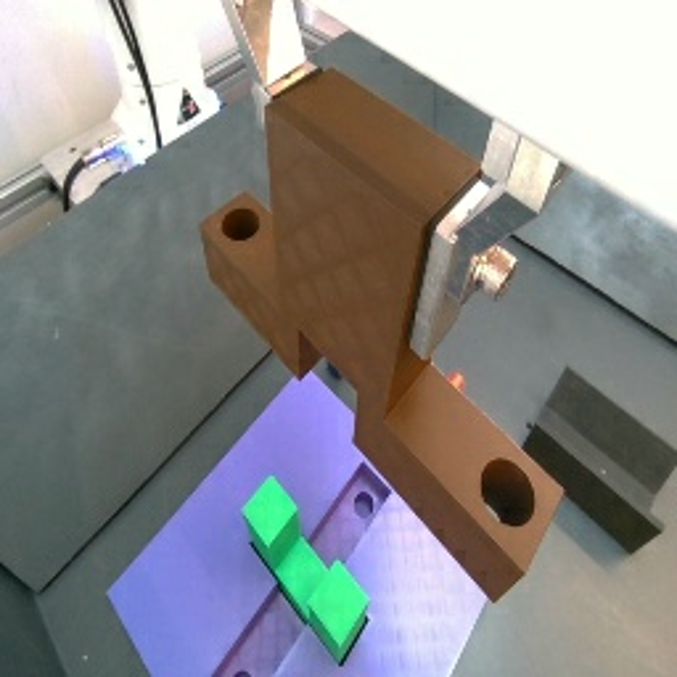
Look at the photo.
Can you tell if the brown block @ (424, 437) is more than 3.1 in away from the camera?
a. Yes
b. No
a
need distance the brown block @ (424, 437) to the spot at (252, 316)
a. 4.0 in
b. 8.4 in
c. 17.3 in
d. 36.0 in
a
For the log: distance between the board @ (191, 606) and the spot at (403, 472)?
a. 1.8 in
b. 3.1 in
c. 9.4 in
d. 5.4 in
c
